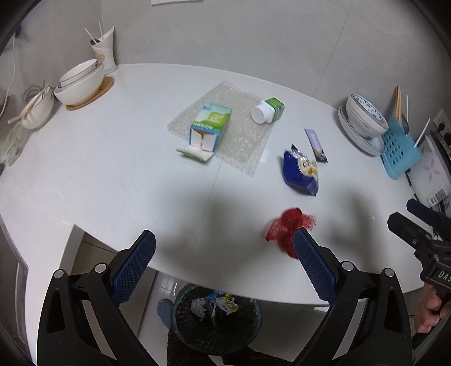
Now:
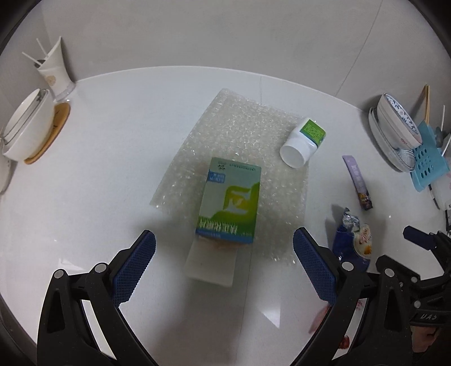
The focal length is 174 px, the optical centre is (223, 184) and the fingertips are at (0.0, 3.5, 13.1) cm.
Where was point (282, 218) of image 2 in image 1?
[247, 142]
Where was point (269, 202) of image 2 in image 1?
[239, 136]
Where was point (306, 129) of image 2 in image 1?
[269, 101]
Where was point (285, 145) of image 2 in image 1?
[255, 107]
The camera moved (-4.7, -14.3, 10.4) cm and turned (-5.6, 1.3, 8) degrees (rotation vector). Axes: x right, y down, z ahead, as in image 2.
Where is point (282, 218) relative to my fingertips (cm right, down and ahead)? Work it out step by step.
In image 1: (247, 142)
Lens distortion: small
Without the rotation = (247, 142) rotated by (5.6, -1.3, -8) degrees = (236, 121)
Parallax in y = 121 − 218 = -97 px
Pixels from centre = 121 − 184 = -63 px
Depth = (focal length × move down − pixels from centre × move ahead) / parallax = (174 × (-14.3) − (-63) × 10.4) / (-97) = (-2488.2 − (-655.2)) / (-97) = -1833 / (-97) = 18.9 cm
Right of the camera ≈ 6.8 cm
Down from the camera ≈ 3.9 cm
Offset = (right, down, depth) − fingertips = (6.8, 3.9, 18.9) − (0.0, 3.5, 13.1) = (6.8, 0.4, 5.8) cm
Would closing now pinch that exact spot? no
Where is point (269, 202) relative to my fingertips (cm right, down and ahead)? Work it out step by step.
In image 1: (239, 136)
Lens distortion: small
Without the rotation = (239, 136) rotated by (5.6, -1.3, -8) degrees = (227, 116)
Parallax in y = 116 − 202 = -86 px
Pixels from centre = 116 − 184 = -68 px
Depth = (focal length × move down − pixels from centre × move ahead) / parallax = (174 × (-14.3) − (-68) × 10.4) / (-86) = (-2488.2 − (-707.2)) / (-86) = -1781 / (-86) = 20.7 cm
Right of the camera = (x − centre x) × depth / focal length = (269 − 223) × 20.7 / 174 = 5.5 cm
Down from the camera = (y − centre y) × depth / focal length = (202 − 184) × 20.7 / 174 = 2.1 cm
Offset = (right, down, depth) − fingertips = (5.5, 2.1, 20.7) − (0.0, 3.5, 13.1) = (5.5, -1.4, 7.6) cm
Would closing now pinch that exact spot? no
